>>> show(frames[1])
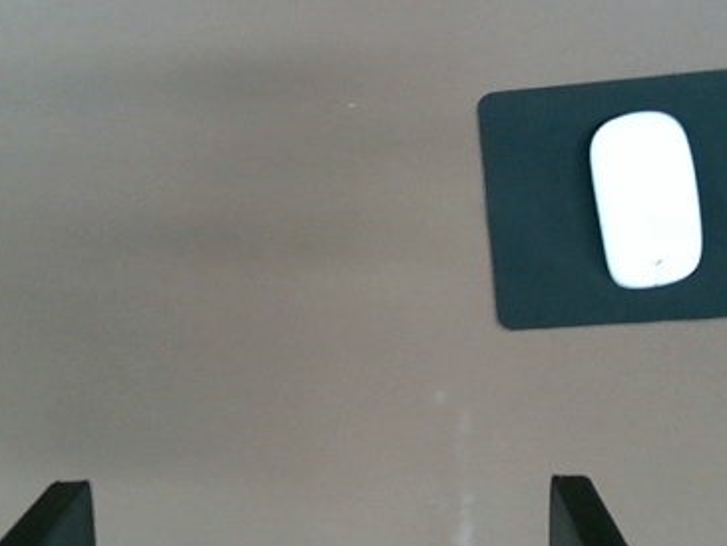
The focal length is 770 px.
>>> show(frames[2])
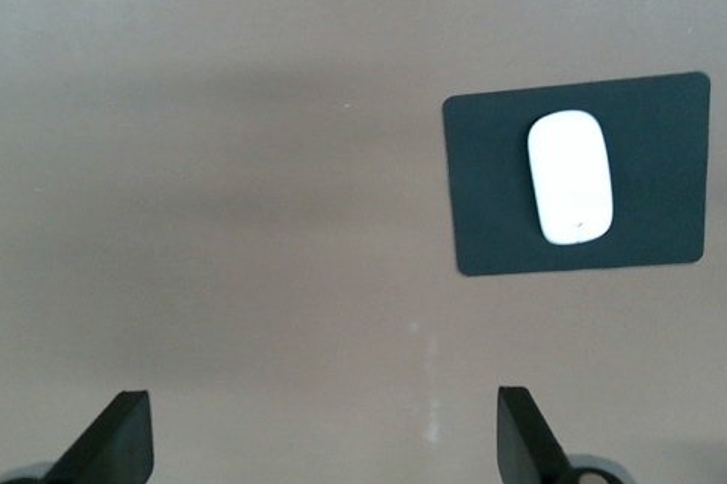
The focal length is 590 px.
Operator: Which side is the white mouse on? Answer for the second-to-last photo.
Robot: right
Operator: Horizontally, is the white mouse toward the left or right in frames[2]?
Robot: right
